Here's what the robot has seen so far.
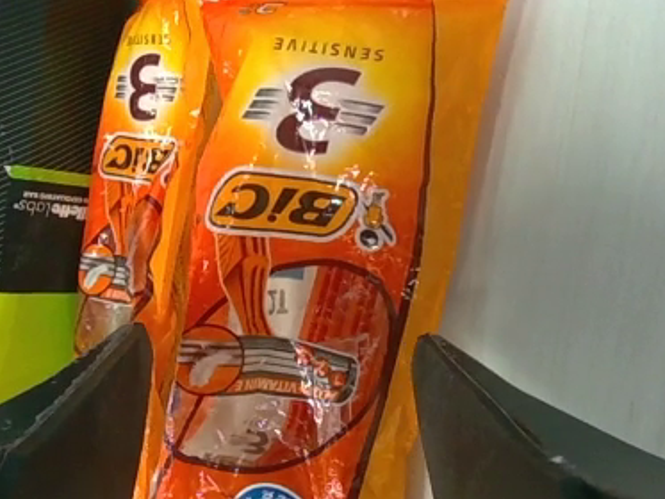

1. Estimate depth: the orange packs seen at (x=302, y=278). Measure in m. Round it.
0.15
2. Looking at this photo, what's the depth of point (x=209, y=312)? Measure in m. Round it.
0.16
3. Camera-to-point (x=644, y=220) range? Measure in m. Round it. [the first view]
0.14
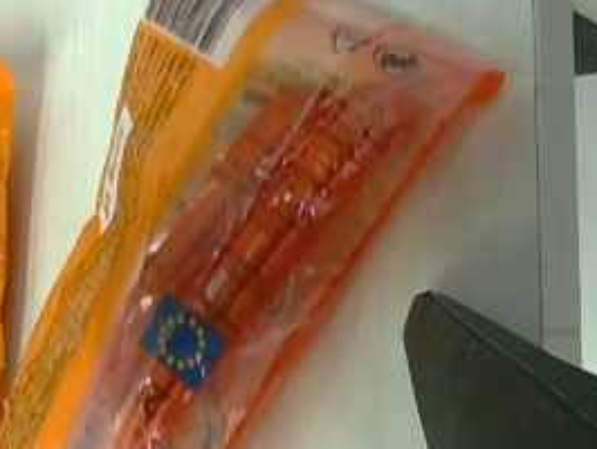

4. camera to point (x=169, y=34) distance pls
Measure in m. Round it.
0.17
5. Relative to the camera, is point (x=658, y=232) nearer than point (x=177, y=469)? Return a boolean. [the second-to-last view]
true
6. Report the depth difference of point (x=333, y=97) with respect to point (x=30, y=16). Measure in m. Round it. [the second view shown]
-0.09
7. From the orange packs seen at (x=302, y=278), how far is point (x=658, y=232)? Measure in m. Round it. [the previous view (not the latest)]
0.07
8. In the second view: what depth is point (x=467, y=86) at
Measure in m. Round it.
0.15
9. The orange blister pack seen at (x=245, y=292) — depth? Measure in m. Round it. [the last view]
0.16
